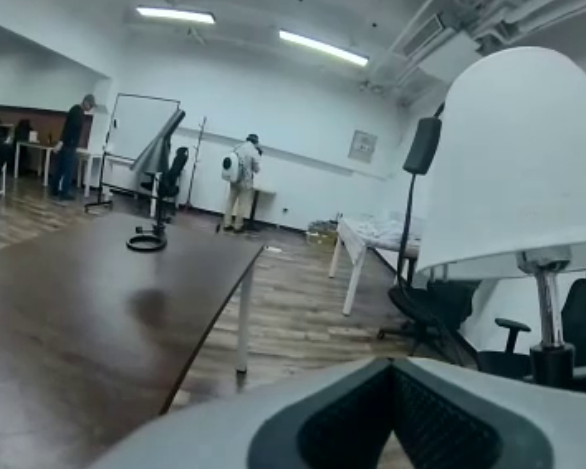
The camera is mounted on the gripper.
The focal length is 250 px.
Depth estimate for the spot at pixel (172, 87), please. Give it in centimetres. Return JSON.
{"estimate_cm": 396.0}
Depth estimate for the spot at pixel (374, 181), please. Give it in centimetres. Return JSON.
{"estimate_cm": 441.5}
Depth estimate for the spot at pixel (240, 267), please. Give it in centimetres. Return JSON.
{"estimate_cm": 93.3}
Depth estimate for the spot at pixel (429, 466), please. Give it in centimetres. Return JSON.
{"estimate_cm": 6.4}
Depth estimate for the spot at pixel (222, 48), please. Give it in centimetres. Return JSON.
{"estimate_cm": 379.7}
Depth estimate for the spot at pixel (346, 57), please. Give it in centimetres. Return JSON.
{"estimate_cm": 277.5}
